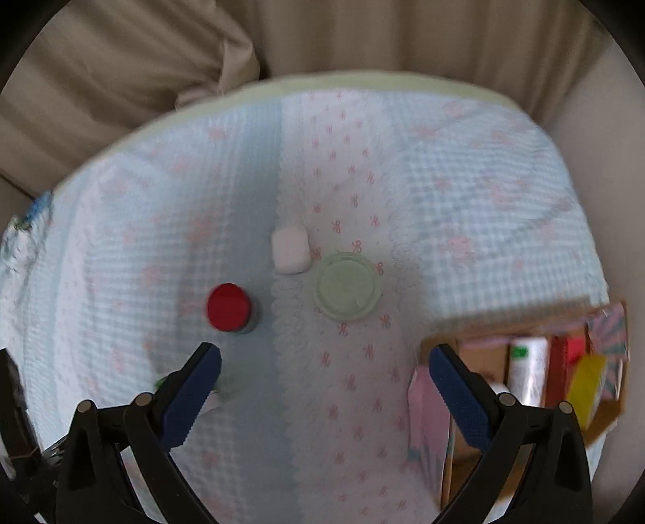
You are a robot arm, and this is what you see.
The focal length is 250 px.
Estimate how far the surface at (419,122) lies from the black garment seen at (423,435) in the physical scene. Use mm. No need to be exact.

not in the image

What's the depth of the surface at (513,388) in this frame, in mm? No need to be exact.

~192 mm

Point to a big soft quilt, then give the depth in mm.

(464,194), 291 mm

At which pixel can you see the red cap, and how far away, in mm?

(228,307), 248 mm

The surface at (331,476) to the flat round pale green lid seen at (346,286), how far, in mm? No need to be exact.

~222 mm

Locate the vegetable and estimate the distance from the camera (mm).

no vegetable visible

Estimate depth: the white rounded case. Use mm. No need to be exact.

~286 mm

